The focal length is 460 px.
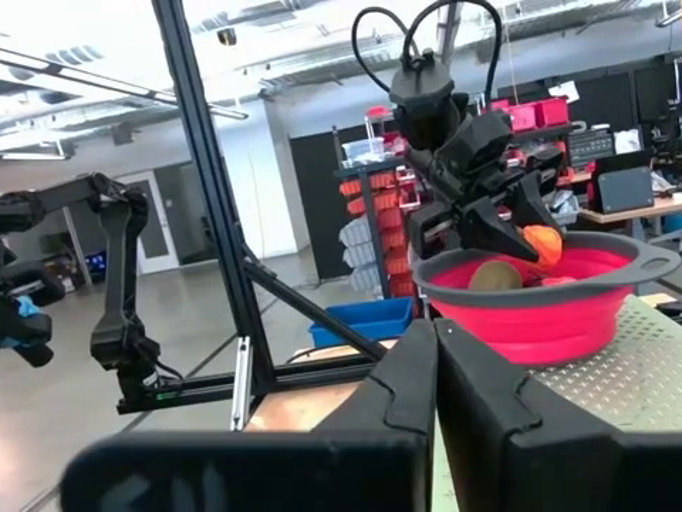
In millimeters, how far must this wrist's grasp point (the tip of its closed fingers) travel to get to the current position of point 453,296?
244

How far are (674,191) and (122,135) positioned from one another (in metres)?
5.498

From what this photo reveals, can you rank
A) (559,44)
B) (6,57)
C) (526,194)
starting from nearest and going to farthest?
1. (526,194)
2. (6,57)
3. (559,44)

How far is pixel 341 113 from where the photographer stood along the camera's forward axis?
17.071 feet

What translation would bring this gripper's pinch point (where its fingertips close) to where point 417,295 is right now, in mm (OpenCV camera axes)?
(426, 208, 2528)

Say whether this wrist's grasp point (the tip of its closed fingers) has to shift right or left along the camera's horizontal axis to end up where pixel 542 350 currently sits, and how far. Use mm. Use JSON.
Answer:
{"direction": "right", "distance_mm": 133}

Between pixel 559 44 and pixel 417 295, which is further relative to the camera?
pixel 559 44

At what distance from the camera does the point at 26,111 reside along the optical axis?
5.104m

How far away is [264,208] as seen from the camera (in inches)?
216.67

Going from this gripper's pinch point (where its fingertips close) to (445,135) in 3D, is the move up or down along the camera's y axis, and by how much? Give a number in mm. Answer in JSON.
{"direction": "up", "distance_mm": 143}

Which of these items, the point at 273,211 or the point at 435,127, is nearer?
the point at 435,127

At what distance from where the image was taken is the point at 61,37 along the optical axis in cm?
401.1

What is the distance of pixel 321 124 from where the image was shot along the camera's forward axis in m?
5.272

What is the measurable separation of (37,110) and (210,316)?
2892 mm

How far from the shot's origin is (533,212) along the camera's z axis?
43.4cm

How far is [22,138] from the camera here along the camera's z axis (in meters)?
5.484

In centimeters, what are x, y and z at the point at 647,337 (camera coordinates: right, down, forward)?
(25.9, 6.9, 36.2)

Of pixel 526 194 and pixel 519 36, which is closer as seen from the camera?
pixel 526 194

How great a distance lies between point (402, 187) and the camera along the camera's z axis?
8.208ft

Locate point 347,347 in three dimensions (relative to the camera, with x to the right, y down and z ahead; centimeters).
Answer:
(1.5, 17.7, 89.0)

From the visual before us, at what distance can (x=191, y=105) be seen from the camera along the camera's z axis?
720 mm

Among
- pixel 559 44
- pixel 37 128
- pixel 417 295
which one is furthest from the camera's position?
pixel 37 128

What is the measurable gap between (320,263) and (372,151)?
2340mm

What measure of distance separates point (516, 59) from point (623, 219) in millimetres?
3383

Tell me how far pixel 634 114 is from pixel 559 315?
496.5 centimetres

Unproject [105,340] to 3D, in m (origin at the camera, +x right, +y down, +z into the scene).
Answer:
(-0.390, 0.142, 0.803)

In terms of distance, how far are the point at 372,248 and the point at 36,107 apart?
438.8 centimetres
